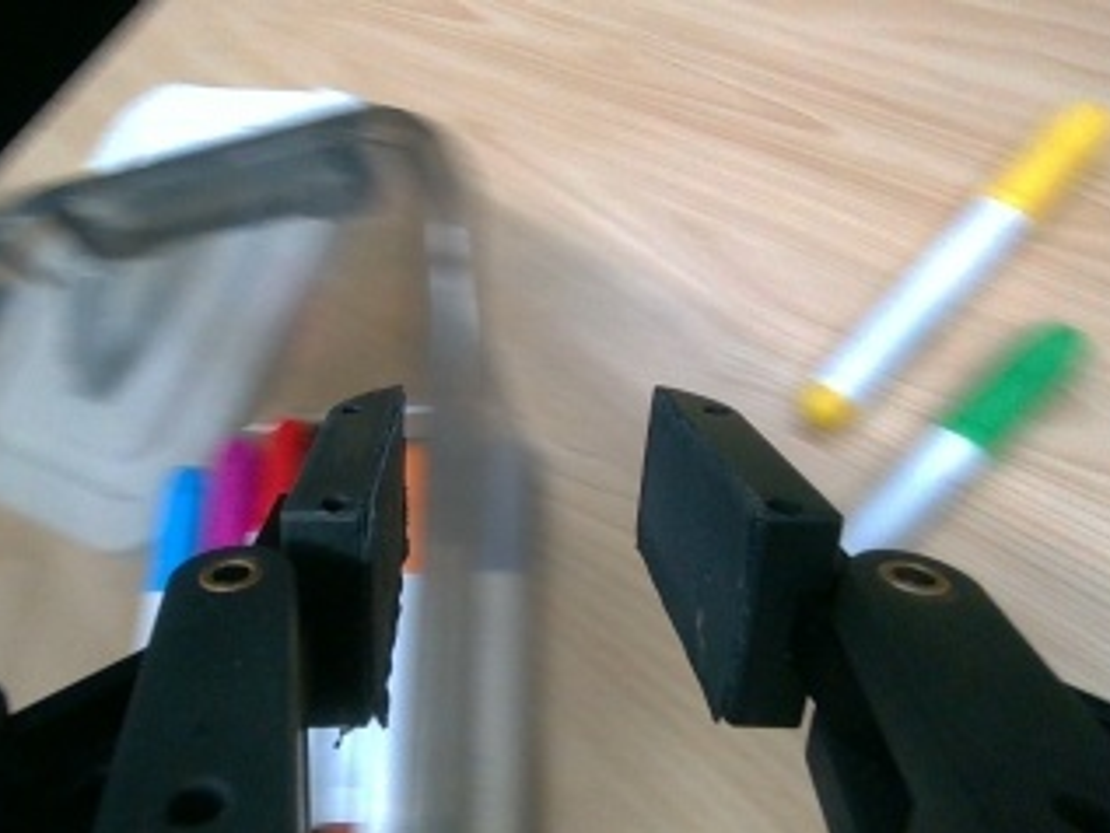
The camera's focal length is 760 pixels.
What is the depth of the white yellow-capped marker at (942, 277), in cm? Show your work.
Actual size ≈ 13.4 cm
Edges: (807, 419), (1103, 110)
Apparent size = √((1103 − 807)² + (419 − 110)²) = 428 px
Depth = focal length × actual size / apparent size = 760 × 13.4 / 428 = 23.8 cm
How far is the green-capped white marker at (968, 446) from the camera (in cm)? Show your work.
Actual size ≈ 1.6 cm
Edges: (943, 422), (986, 463)
Apparent size = √((986 − 943)² + (463 − 422)²) = 59 px
Depth = focal length × actual size / apparent size = 760 × 1.6 / 59 = 20.6 cm
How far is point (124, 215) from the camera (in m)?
0.224
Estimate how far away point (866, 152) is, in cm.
27.3
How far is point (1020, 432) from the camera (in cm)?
22.2
